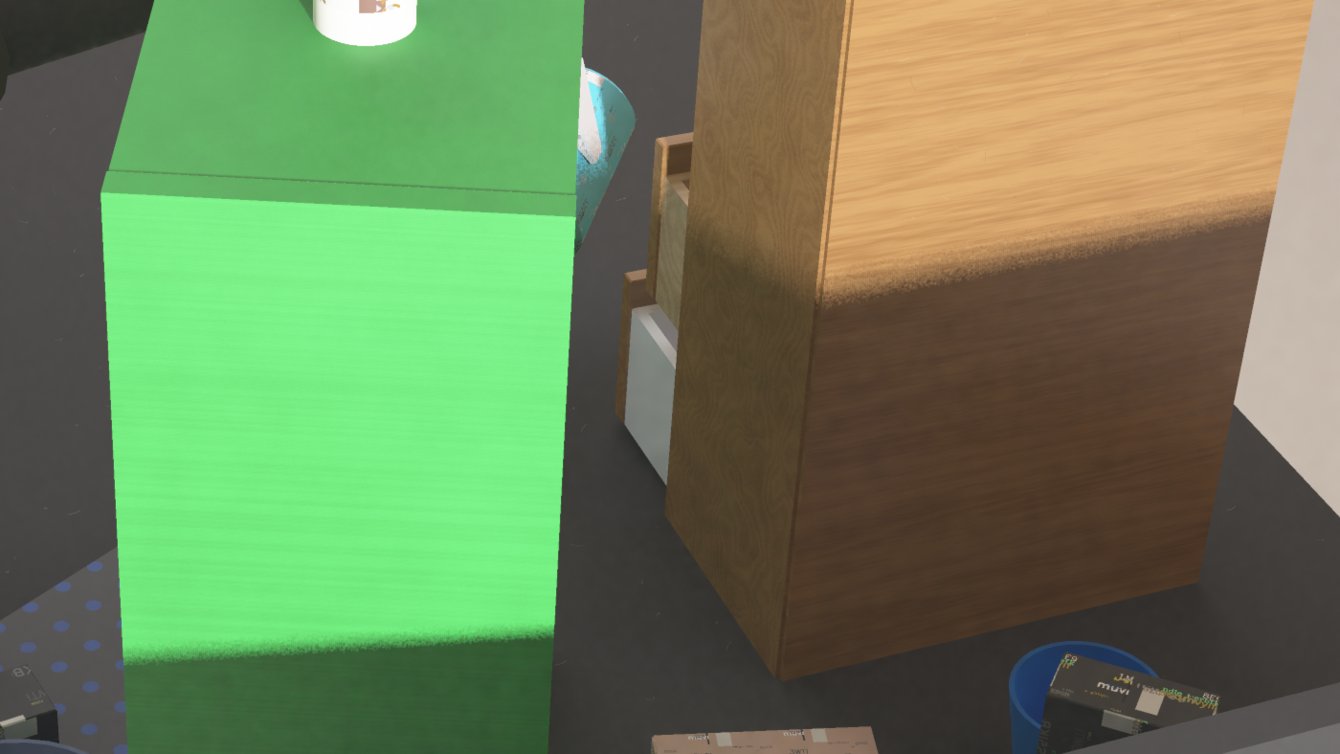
Q1. distance camera the spot at (1076, 634)
In m, please. Roughly is fine.
A1. The distance between the lens and the spot at (1076, 634) is 2.0 m.

Q2. Tell me how far it is between the spot at (1076, 634) and the spot at (784, 674). In m, please. Roughly is fine.
A2. The distance separating the spot at (1076, 634) and the spot at (784, 674) is roughly 0.2 m.

Q3. I need the actual distance from the spot at (1013, 473) to the spot at (870, 525), not the on-screen one. In m, please. Roughly is fine.
A3. The distance from the spot at (1013, 473) to the spot at (870, 525) is 0.1 m.

Q4. Could you tell me how far apart the spot at (758, 481) and the spot at (1261, 439) really are? In m, please. Roughly is fine.
A4. Measured in 3D, the distance from the spot at (758, 481) to the spot at (1261, 439) is 0.4 m.

Q5. the depth at the spot at (870, 525)? In m, please. Roughly is fine.
A5. The image puts the spot at (870, 525) at a depth of 1.9 m.

Q6. how far away is the spot at (1261, 439) from the camera in this shot
In m, please. Roughly is fine.
A6. The estimated depth of the spot at (1261, 439) from the camera is 2.2 m.

Q7. Does the spot at (758, 481) sit beyond the 1 m mark from the camera? Write 1 for yes and 0 for no.
A7. 1

